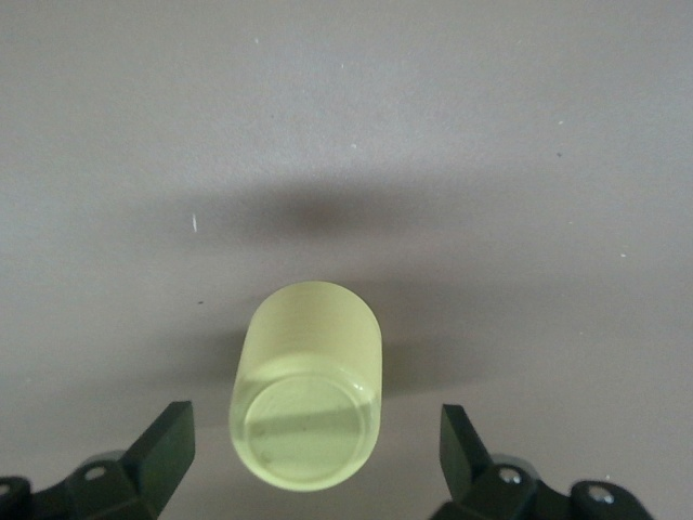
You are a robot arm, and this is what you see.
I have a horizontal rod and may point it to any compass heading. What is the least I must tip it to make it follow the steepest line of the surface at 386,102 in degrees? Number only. 0
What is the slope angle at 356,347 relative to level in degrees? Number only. 82
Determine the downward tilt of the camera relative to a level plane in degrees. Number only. 81
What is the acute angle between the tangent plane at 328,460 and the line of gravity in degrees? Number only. 87
